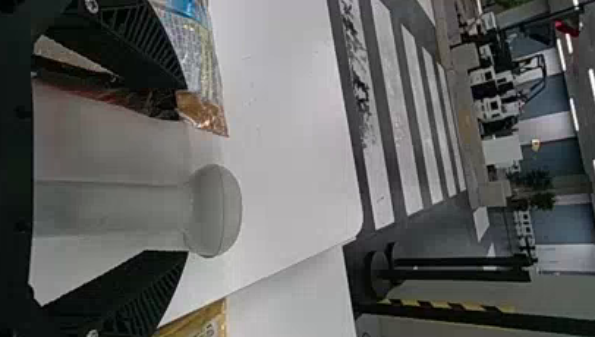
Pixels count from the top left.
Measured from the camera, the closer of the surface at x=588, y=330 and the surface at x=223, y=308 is the surface at x=223, y=308.
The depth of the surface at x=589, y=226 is 10.72 metres.
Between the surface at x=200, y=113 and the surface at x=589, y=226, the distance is 14.66 metres.
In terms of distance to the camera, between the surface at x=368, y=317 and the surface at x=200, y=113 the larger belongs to the surface at x=368, y=317.
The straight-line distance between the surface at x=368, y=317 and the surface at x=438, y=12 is 5.97 metres.
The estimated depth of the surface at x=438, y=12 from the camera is 5.97 metres.
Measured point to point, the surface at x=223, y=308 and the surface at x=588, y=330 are 1.22 metres apart.
